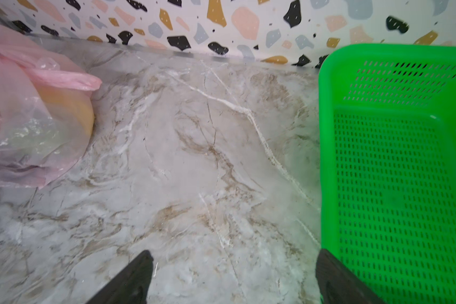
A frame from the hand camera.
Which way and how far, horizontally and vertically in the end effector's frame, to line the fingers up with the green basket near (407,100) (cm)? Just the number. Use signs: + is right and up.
[29.1, 3.0]
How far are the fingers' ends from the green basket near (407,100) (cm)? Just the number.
38.0
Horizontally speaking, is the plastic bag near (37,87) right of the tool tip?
nope
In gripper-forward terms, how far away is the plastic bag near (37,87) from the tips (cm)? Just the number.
24.4
